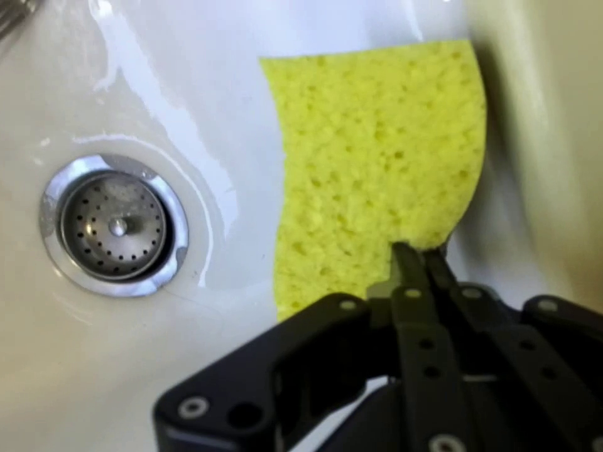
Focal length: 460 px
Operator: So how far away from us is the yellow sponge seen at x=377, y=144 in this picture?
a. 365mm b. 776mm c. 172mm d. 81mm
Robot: c. 172mm
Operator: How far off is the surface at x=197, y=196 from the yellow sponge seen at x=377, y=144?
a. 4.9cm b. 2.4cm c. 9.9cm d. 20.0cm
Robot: d. 20.0cm
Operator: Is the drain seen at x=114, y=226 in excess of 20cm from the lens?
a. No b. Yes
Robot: b. Yes
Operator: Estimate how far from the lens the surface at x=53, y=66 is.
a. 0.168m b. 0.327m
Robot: b. 0.327m
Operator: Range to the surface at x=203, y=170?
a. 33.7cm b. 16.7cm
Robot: a. 33.7cm
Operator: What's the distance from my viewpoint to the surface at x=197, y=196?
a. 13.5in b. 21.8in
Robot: a. 13.5in
